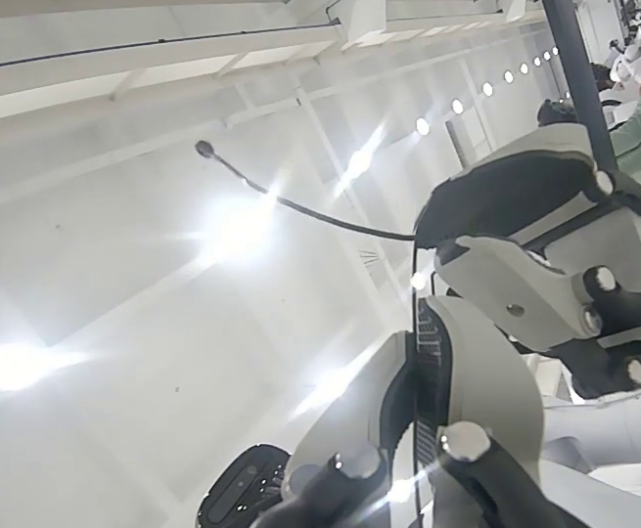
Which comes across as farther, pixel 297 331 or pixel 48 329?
pixel 297 331

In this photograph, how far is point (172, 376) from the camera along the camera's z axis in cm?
406.5

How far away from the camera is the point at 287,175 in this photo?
5.16 meters

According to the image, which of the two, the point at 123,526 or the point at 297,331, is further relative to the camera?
the point at 297,331

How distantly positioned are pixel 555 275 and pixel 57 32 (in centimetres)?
487.1

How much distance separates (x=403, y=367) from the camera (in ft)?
0.36

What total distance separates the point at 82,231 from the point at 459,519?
14.473ft

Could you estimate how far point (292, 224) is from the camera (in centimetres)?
500.0

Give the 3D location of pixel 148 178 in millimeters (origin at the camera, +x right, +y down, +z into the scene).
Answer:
(-1456, -737, 4443)

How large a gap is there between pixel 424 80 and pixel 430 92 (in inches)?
6.90

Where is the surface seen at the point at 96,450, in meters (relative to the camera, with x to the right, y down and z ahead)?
(-1.695, 1.415, 3.641)

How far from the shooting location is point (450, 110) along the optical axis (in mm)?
6849

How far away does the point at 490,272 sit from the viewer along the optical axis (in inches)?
5.79

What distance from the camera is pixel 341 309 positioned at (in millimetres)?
5022

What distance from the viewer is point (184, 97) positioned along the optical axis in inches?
189.91

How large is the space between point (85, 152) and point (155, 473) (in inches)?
106.07

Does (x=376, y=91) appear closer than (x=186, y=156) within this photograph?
No

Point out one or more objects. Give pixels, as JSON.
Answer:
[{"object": "zip tie", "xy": [307, 210]}]
